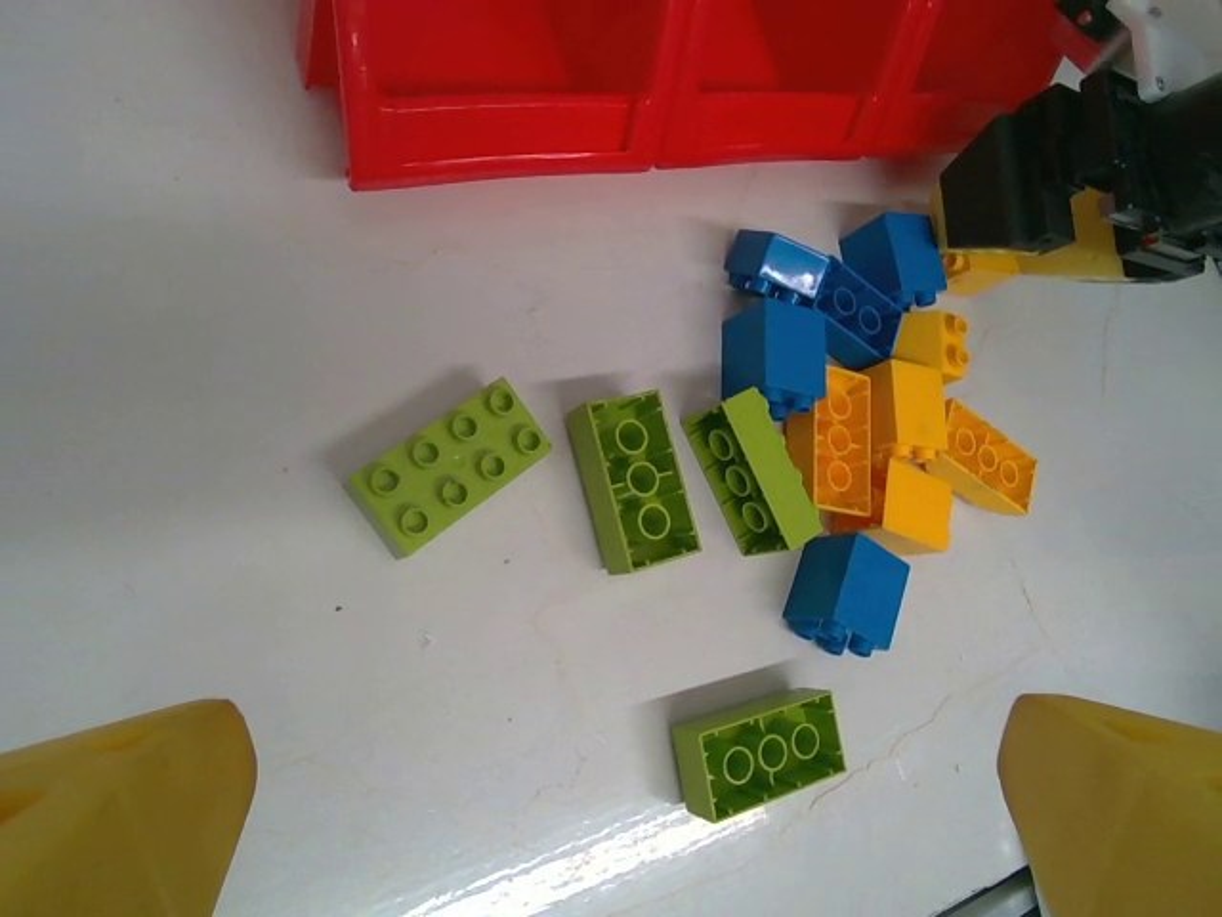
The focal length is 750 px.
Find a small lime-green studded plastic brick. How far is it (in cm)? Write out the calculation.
Pixel: (464, 457)
Edge pixels: (370, 523), (527, 411)
Size in the image = √((527 − 370)² + (523 − 411)²) = 193 px
Actual size ≈ 6.5 cm
Distance = focal length × actual size ÷ size in the image = 750 × 6.5 ÷ 193 = 25.3 cm
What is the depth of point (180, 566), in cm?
22.5
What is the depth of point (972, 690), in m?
0.358
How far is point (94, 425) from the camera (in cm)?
22.2
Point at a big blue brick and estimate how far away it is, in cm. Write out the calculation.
Pixel: (846, 593)
Edge pixels: (829, 652), (865, 537)
Size in the image = √((865 − 829)² + (652 − 537)²) = 121 px
Actual size ≈ 5.1 cm
Distance = focal length × actual size ÷ size in the image = 750 × 5.1 ÷ 121 = 31.6 cm
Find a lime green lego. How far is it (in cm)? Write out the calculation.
Pixel: (736, 440)
Edge pixels: (720, 406), (788, 550)
Size in the image = √((788 − 720)² + (550 − 406)²) = 159 px
Actual size ≈ 6.1 cm
Distance = focal length × actual size ÷ size in the image = 750 × 6.1 ÷ 159 = 28.8 cm
